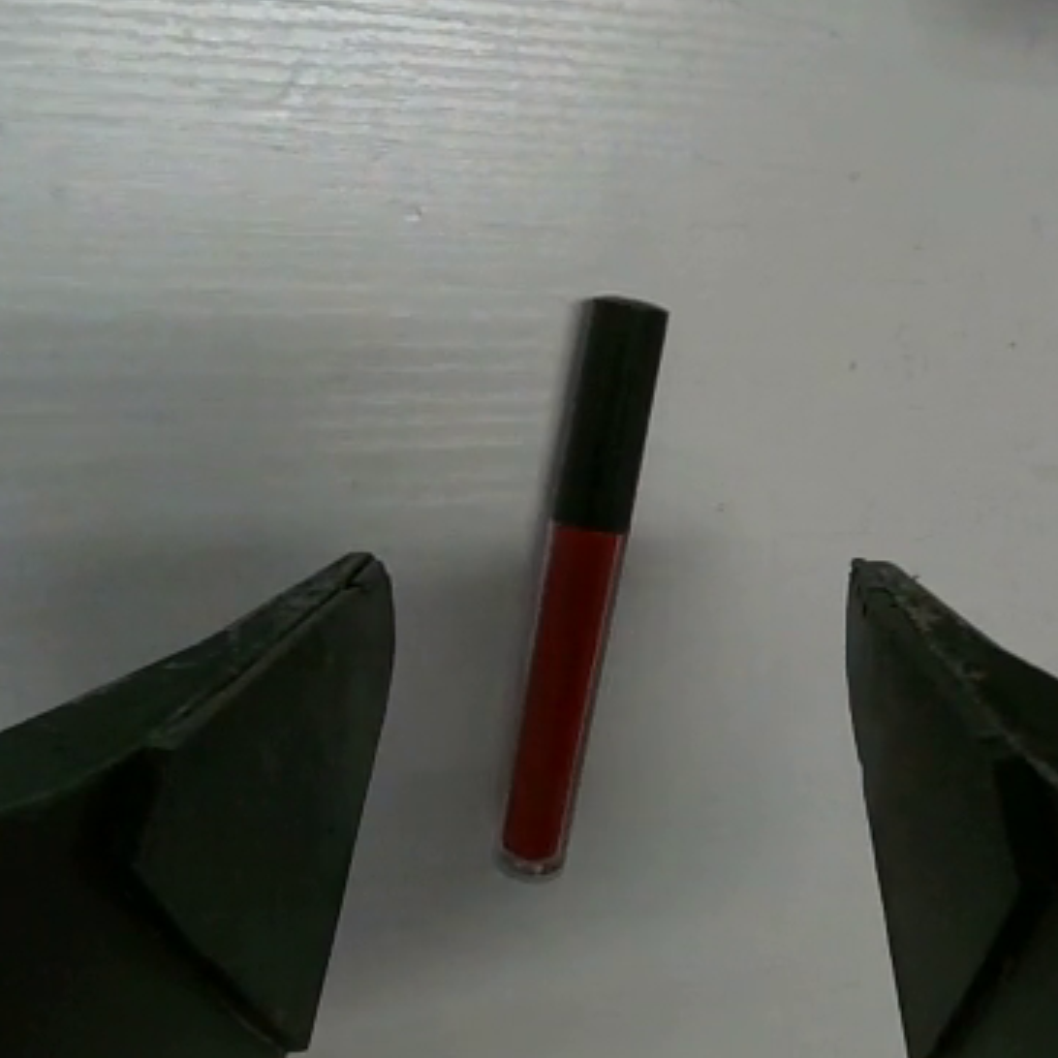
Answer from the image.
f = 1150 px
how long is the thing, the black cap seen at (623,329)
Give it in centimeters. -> Looks like 3.8 centimeters.
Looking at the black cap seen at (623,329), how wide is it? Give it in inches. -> It's about 0.5 inches across.
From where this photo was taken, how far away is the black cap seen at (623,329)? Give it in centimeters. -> Around 18.8 centimeters.
